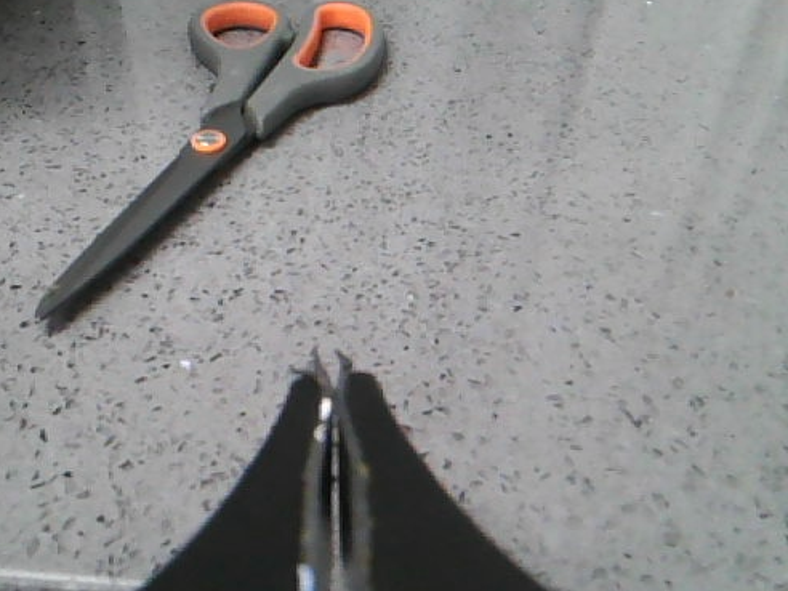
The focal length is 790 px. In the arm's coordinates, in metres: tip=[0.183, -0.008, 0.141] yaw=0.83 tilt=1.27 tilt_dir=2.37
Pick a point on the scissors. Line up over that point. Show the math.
Scissors: pixel (233, 132)
Where the gripper would land: (321, 586)
Gap right in the picture ≈ -0.028 m
Gap up in the picture ≈ 0.139 m
Picture right, in the arm's axes = (cos(yaw), sin(yaw)) = (cos(0.83), sin(0.83)) = (0.675, 0.738)
Picture up, in the arm's axes = (-sin(yaw), cos(yaw)) = (-0.738, 0.675)
Move = gap right · picture right + gap up · picture up = -0.028 · (0.675, 0.738) + 0.139 · (-0.738, 0.675) = (-0.121, 0.073) m
New position = tip + move = (0.183, -0.008) + (-0.121, 0.073) = (0.062, 0.065) m
Length of the move = √((-0.121)² + 0.073²) = 0.141 m
Lined up to begin with (within 0.02 m)? 0.141 ≥ 0.02, so no
